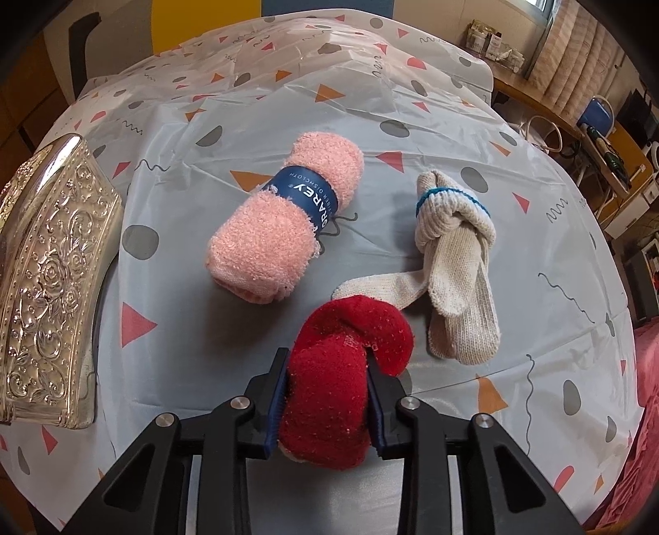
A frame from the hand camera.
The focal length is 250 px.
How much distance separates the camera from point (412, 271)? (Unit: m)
That's 0.151m.
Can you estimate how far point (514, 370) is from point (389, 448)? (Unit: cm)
I'd say 12.6cm.
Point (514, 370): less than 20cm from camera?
Yep
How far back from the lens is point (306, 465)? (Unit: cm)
It's about 10.5cm away.
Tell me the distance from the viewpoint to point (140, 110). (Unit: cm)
25.2cm from the camera.
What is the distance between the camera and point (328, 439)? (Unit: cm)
Somewhere near 8.1cm.
